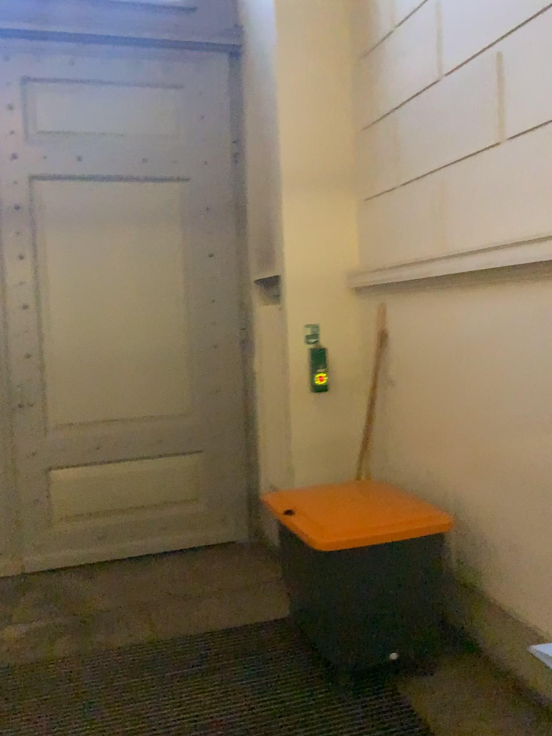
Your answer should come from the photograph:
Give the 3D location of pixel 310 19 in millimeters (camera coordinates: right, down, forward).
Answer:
(199, -2004, 3905)

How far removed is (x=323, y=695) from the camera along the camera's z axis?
282cm

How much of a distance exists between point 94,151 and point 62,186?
0.31m

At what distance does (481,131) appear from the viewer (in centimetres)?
276

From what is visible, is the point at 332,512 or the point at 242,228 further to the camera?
the point at 242,228

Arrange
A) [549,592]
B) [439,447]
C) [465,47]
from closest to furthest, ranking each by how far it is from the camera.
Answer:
[549,592] < [465,47] < [439,447]

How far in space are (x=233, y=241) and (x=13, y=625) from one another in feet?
8.68

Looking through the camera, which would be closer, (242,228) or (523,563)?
(523,563)

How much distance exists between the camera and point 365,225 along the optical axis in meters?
3.93

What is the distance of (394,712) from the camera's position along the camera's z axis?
2689 mm

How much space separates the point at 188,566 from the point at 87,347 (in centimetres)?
154

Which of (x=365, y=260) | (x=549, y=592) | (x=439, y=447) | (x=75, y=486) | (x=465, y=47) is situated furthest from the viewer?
(x=75, y=486)

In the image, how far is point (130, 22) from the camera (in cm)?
436

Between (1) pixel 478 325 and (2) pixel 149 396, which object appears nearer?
(1) pixel 478 325

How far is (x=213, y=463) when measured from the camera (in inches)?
186

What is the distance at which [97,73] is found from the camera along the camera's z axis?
171 inches

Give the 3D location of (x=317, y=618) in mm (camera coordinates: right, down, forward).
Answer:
(171, 1045, 2884)

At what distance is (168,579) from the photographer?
13.6ft

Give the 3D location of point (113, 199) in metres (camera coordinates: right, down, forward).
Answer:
(-1.05, -1.09, 4.45)

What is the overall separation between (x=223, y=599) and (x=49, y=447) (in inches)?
59.7

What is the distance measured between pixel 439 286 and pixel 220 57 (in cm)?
243

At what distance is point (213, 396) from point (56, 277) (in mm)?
1283

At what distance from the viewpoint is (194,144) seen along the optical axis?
15.0 ft
